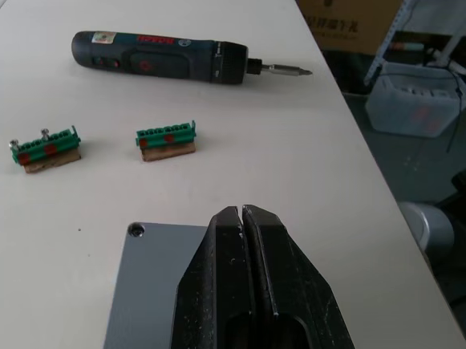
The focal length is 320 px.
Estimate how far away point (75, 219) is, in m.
0.23
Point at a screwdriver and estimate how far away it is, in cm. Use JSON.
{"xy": [206, 60], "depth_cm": 30.4}
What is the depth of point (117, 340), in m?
0.13
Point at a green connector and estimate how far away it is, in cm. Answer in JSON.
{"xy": [153, 138], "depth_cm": 25.5}
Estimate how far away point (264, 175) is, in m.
0.26
